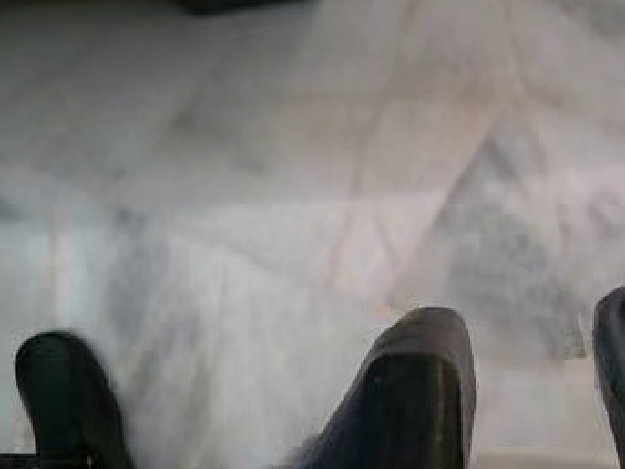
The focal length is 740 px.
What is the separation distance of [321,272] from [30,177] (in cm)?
26.7

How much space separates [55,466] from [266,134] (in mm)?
329

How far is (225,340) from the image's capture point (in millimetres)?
664

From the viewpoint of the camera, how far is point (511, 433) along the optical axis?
0.641 m

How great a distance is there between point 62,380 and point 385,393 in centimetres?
63.8

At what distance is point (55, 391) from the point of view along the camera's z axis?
0.657 m

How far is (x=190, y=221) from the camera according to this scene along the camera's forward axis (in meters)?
0.678

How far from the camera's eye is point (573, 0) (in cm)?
68.9

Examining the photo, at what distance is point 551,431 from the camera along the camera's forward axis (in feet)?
2.095

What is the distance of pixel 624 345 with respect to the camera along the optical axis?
82 mm

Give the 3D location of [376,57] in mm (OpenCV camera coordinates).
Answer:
(60, -162, 690)

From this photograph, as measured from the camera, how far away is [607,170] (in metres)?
0.667

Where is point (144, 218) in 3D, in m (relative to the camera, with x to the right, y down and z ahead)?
(-0.145, -0.013, 0.681)

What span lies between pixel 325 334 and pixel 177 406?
0.467 ft

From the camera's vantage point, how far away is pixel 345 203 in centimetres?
67.5

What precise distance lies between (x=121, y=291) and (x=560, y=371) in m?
0.399

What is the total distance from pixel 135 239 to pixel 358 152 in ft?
0.694

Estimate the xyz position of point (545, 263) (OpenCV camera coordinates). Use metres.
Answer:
(0.215, 0.026, 0.659)
